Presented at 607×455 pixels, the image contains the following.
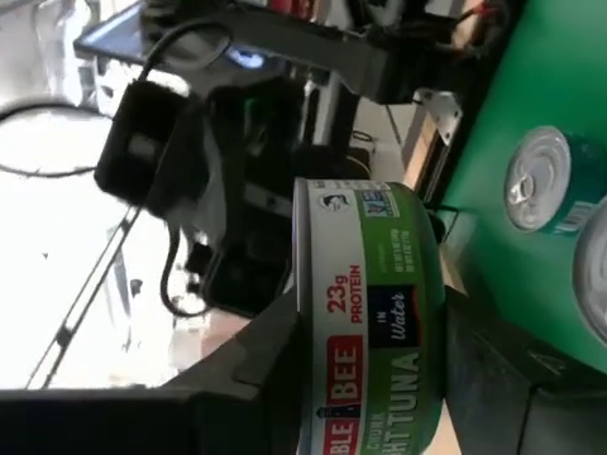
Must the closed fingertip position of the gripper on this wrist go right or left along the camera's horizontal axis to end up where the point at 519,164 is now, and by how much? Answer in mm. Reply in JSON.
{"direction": "right", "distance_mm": 170}

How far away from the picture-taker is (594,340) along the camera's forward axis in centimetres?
27.4

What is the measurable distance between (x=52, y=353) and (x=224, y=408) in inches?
134.72

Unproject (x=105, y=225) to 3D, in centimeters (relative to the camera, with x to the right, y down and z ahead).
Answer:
(-175.6, -1.5, 377.2)

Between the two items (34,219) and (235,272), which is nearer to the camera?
(235,272)

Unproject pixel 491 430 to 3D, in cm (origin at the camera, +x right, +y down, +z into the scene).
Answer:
(3.2, 3.5, 6.8)

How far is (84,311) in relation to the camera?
3.108 m

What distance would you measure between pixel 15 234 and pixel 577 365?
3.985 metres

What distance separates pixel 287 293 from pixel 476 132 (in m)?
0.470

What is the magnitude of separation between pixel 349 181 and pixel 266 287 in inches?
6.24

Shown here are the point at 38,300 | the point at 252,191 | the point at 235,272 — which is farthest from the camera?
the point at 38,300

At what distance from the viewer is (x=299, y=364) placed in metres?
0.081

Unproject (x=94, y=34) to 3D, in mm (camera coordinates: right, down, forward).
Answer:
(-423, -391, 861)

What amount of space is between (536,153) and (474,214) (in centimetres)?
15.9

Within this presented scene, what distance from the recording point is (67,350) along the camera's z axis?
2954 millimetres

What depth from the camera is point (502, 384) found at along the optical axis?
0.210ft

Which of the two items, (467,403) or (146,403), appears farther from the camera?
(467,403)

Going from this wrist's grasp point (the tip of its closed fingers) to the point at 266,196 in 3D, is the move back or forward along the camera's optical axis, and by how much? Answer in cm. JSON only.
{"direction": "forward", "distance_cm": 11.6}

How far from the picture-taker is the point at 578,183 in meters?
0.277

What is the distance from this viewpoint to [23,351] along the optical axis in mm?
3162

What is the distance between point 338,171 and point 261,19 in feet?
1.058

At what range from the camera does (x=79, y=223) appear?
3.642 m

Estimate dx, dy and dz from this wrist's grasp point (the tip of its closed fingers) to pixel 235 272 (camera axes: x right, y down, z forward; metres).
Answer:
(-0.059, 0.007, 0.144)

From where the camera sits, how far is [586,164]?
0.277 m

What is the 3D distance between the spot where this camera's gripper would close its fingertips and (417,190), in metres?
0.543

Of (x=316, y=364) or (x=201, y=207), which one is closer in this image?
(x=316, y=364)

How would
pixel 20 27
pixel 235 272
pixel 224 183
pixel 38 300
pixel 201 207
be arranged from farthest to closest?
pixel 38 300, pixel 20 27, pixel 235 272, pixel 201 207, pixel 224 183
